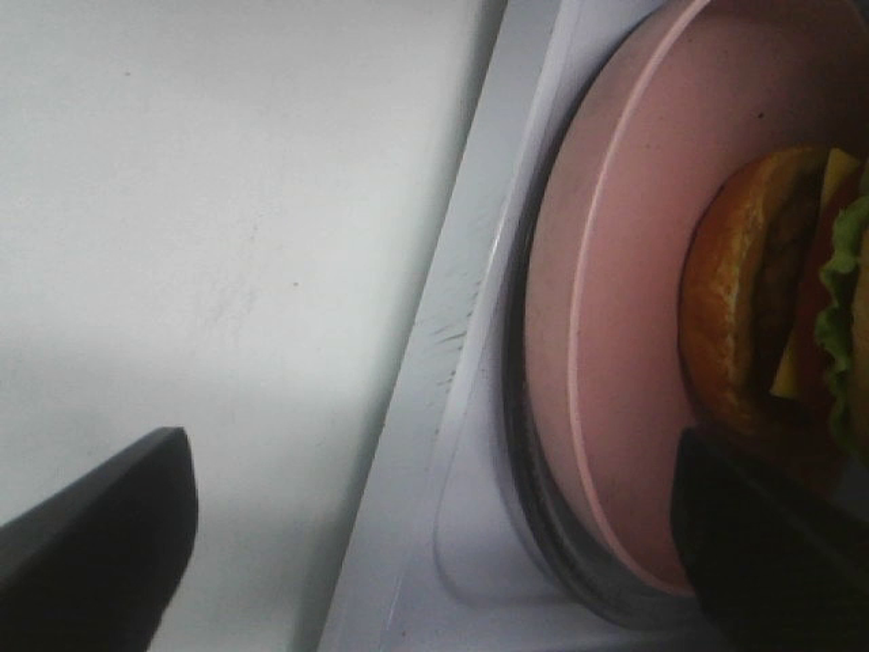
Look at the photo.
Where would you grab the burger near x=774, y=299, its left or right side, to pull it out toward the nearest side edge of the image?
Right
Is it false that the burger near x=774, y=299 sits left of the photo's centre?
Yes
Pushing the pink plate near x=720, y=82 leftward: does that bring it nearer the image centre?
Yes
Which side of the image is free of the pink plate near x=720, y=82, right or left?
Left
